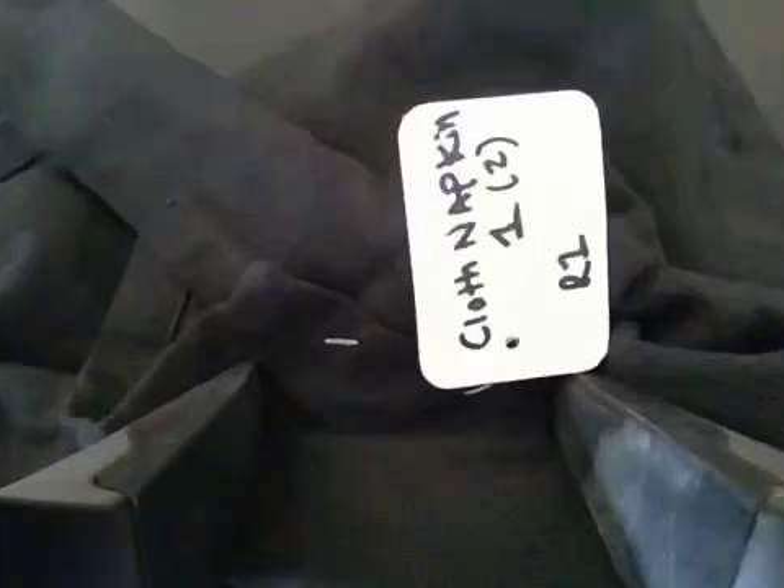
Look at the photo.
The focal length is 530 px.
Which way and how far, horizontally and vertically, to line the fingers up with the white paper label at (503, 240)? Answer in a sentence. To aim the arm at the white paper label at (503, 240), jog it 1.2 centimeters to the right and 3.5 centimeters up.
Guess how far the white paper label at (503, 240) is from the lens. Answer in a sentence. The depth of the white paper label at (503, 240) is 8.5 centimeters.
